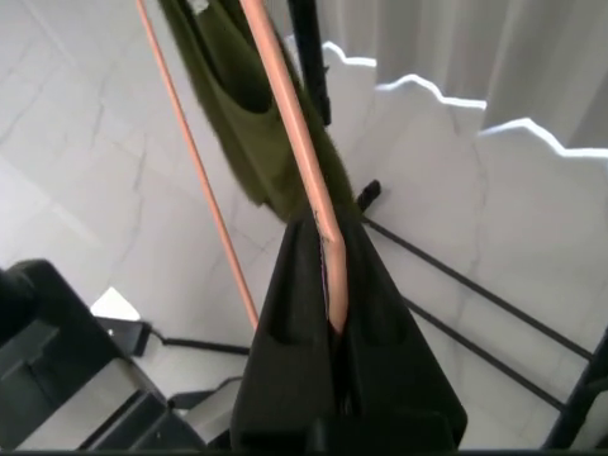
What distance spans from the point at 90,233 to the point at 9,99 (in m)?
1.02

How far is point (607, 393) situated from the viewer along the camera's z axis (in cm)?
93.9

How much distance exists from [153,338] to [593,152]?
1.40m

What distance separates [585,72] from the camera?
1077mm

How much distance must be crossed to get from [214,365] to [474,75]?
1.18 meters

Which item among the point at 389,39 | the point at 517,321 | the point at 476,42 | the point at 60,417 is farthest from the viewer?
the point at 389,39

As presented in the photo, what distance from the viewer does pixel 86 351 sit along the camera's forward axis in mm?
472

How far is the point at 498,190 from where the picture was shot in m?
1.25

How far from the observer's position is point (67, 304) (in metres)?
0.51

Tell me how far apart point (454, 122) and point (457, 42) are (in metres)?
0.26

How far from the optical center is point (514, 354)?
3.371 feet

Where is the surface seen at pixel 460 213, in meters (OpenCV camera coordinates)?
(0.463, -0.043, 1.239)

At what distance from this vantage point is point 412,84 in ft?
4.97

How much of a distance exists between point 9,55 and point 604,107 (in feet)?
8.55

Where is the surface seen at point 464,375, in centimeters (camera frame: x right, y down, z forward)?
(39.4, 36.5, 102.4)

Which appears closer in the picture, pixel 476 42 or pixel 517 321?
pixel 517 321

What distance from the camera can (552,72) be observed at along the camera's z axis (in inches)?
44.85

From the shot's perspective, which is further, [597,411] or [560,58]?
[560,58]

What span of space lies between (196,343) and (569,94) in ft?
4.09

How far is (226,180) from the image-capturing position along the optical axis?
57.34 inches

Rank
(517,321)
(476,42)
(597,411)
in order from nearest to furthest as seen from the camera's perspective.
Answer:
(597,411) < (517,321) < (476,42)

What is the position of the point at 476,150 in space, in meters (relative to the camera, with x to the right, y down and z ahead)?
(0.553, -0.250, 1.336)

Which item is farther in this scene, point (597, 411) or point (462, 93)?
point (462, 93)
